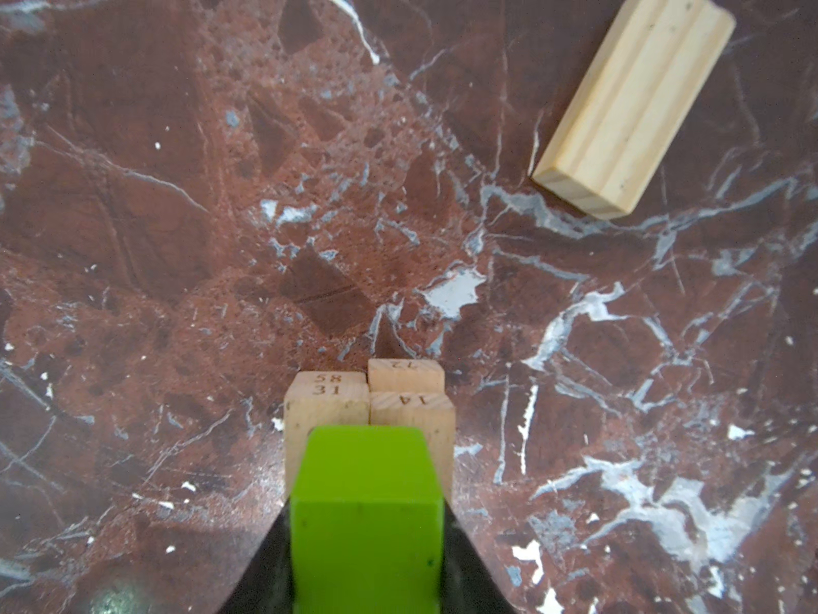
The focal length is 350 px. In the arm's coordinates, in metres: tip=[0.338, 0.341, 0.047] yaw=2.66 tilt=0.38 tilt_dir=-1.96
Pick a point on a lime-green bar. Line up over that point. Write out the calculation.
Lime-green bar: pixel (367, 505)
Going straight down, the gripper lands at: (357, 507)
Error right in the picture ≈ 0.002 m
Error up in the picture ≈ 0.017 m
Picture right, in the arm's axes = (cos(yaw), sin(yaw)) = (cos(2.66), sin(2.66)) = (-0.886, 0.463)
Picture up, in the arm's axes = (-sin(yaw), cos(yaw)) = (-0.463, -0.886)
Move = error right × picture right + error up × picture up = 0.002 × (-0.886, 0.463) + 0.017 × (-0.463, -0.886) = (-0.010, -0.014) m
Goal = tip + move = (0.338, 0.341) + (-0.010, -0.014) = (0.328, 0.327) m
Length of the move = √((-0.010)² + (-0.014)²) = 0.017 m
Lined up before the move (within 0.02 m)? 0.017 < 0.02, so yes
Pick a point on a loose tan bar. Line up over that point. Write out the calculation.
Loose tan bar: pixel (633, 106)
Going straight down, the gripper lands at: (357, 507)
Error right in the picture ≈ 0.083 m
Error up in the picture ≈ 0.107 m
Picture right, in the arm's axes = (cos(yaw), sin(yaw)) = (cos(2.66), sin(2.66)) = (-0.886, 0.463)
Picture up, in the arm's axes = (-sin(yaw), cos(yaw)) = (-0.463, -0.886)
Move = error right × picture right + error up × picture up = 0.083 × (-0.886, 0.463) + 0.107 × (-0.463, -0.886) = (-0.123, -0.056) m
Goal = tip + move = (0.338, 0.341) + (-0.123, -0.056) = (0.215, 0.285) m
Length of the move = √((-0.123)² + (-0.056)²) = 0.135 m
Lined up before the move (within 0.02 m)? 0.135 ≥ 0.02, so no
